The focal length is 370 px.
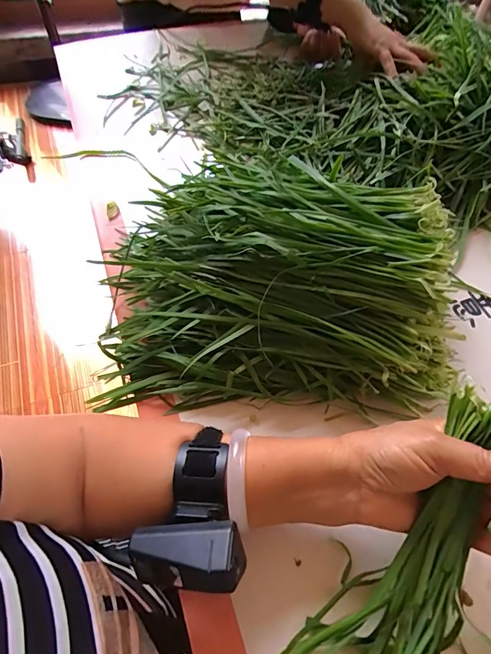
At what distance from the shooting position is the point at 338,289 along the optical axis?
1.016ft

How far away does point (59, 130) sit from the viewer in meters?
1.651

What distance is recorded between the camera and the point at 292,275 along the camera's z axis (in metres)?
0.315

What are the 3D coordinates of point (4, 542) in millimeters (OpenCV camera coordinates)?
(-124, 111, 193)

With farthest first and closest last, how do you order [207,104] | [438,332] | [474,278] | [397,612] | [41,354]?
[41,354]
[207,104]
[474,278]
[438,332]
[397,612]

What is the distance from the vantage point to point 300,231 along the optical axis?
12.59 inches

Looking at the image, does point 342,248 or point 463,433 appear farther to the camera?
point 342,248

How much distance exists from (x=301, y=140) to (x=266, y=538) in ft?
1.561

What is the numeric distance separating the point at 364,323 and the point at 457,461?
0.121m

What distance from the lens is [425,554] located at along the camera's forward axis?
243mm

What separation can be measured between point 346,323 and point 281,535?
176mm

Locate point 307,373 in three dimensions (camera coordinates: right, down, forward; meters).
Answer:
(0.056, 0.042, 0.335)

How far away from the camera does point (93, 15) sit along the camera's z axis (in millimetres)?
1564

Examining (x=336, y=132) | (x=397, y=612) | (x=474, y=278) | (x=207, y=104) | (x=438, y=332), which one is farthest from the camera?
(x=207, y=104)

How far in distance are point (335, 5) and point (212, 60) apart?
253 millimetres

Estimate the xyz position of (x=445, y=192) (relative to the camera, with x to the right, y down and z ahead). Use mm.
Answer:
(263, -177, 493)

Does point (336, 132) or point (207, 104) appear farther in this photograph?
point (207, 104)

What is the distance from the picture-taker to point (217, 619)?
0.266 m

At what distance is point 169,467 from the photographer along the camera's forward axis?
0.258 metres

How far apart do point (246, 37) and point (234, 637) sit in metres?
1.049

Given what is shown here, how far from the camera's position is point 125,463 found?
0.255 m

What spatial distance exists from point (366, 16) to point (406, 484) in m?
0.631

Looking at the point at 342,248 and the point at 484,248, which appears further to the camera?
the point at 484,248
